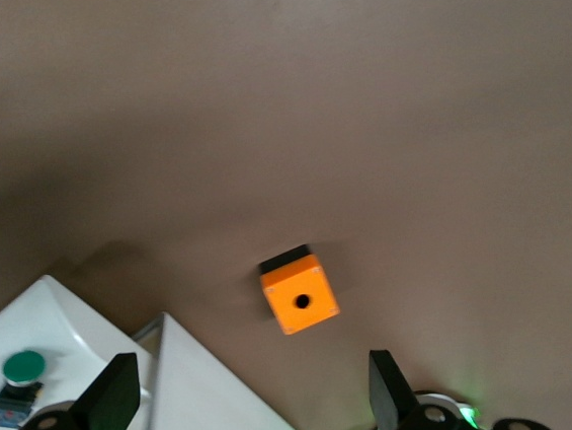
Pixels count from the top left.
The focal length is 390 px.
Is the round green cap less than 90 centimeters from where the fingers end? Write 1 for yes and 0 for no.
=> 1
